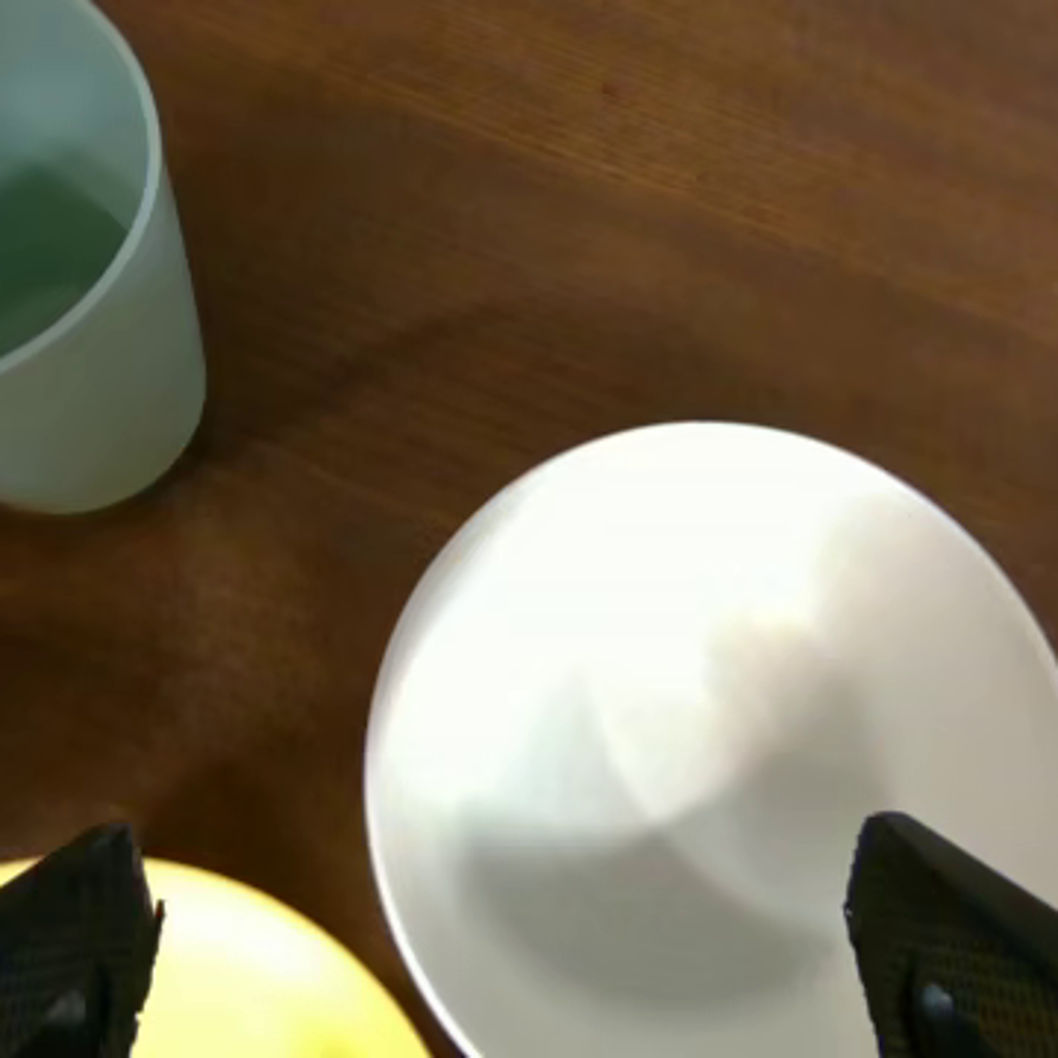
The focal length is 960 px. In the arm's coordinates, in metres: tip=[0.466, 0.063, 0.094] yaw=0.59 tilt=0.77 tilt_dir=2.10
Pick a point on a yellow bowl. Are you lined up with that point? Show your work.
Yellow bowl: at (230, 927)
Spot straight below the gripper: (474, 853)
Offset right in the picture ≈ -0.039 m
Offset up in the picture ≈ -0.011 m
Picture right, in the arm's axes = (cos(yaw), sin(yaw)) = (cos(0.59), sin(0.59)) = (0.831, 0.556)
Picture up, in the arm's axes = (-sin(yaw), cos(yaw)) = (-0.556, 0.831)
Move = offset right × picture right + offset up × picture up = -0.039 × (0.831, 0.556) + (-0.011) × (-0.556, 0.831) = (-0.026, -0.031) m
Target = tip + move = (0.466, 0.063) + (-0.026, -0.031) = (0.440, 0.032) m
Distance to move = √((-0.026)² + (-0.031)²) = 0.040 m
Lined up (within 0.02 m)? 0.040 ≥ 0.02, so no
